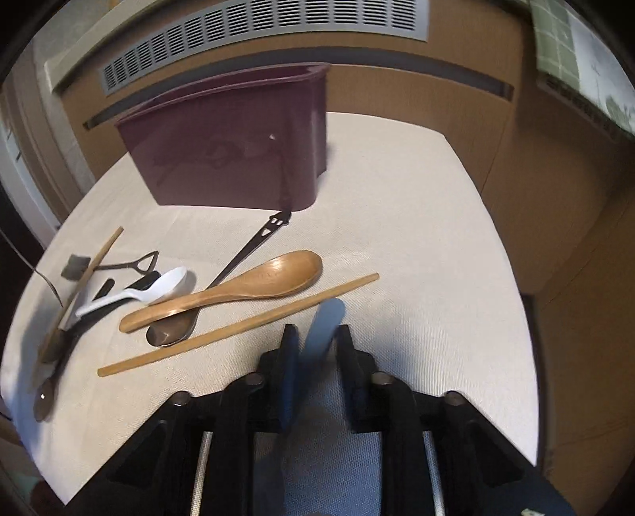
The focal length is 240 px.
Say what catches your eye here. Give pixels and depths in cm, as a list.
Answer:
- desk [416, 238]: 16.7 cm
- wooden spoon [237, 290]: 14.2 cm
- chopstick [237, 326]: 13.3 cm
- utensil caddy [233, 147]: 14.8 cm
- ladle [150, 290]: 14.5 cm

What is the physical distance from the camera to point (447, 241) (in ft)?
0.539

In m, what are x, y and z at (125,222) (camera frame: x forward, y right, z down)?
(0.205, -0.209, -0.051)

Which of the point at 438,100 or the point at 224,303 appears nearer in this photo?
the point at 224,303

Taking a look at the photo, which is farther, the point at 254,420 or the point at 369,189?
the point at 369,189

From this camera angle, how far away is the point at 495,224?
40.5 centimetres

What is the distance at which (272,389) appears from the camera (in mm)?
74

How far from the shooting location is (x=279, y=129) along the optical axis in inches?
5.23

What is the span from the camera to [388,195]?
19.6 cm

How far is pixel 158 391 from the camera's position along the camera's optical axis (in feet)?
0.358

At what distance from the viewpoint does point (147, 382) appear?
112mm

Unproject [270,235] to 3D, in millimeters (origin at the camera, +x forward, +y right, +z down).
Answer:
(175, -33, -24)

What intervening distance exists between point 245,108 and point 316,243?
0.103 m

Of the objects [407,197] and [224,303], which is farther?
[407,197]

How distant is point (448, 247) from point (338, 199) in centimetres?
9.6

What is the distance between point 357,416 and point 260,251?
0.420ft

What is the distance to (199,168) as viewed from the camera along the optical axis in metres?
0.167

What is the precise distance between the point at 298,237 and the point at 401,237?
7.4 cm
